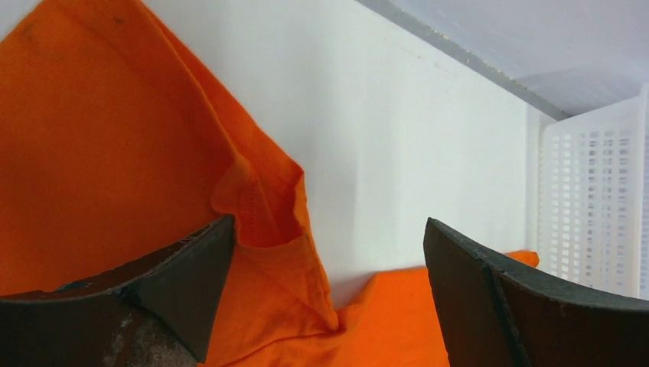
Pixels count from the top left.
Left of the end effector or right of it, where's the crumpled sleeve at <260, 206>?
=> Left
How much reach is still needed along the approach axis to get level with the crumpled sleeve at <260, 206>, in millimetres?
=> Approx. 12 millimetres
